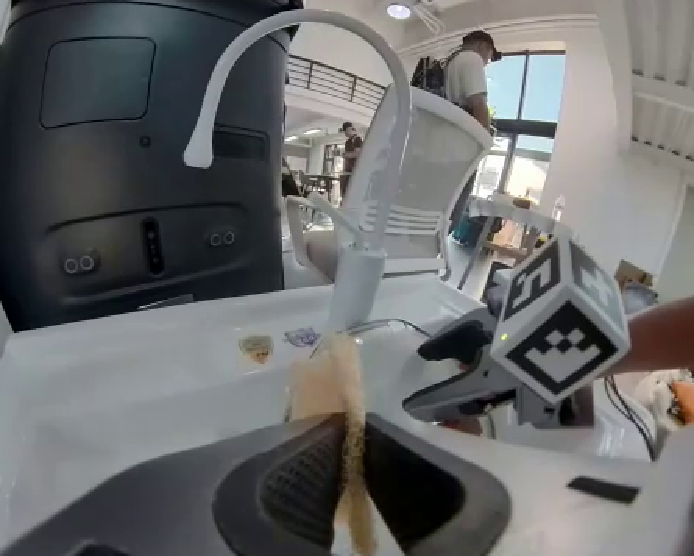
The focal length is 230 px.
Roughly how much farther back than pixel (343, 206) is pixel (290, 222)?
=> 221 mm
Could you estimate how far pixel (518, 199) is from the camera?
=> 1506 mm
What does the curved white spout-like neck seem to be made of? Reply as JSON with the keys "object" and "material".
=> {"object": "curved white neck", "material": "plastic or painted metal"}
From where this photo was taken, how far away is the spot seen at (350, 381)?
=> 97 mm
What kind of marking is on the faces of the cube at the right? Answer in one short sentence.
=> Its faces have black-and-white square marker patterns.
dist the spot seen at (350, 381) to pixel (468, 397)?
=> 121 mm
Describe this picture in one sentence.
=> A gripper holds a limp beige item over a white basin-like surface with a curved white neck, while a second gripper reaches in from the right and people stand in a bright room behind.
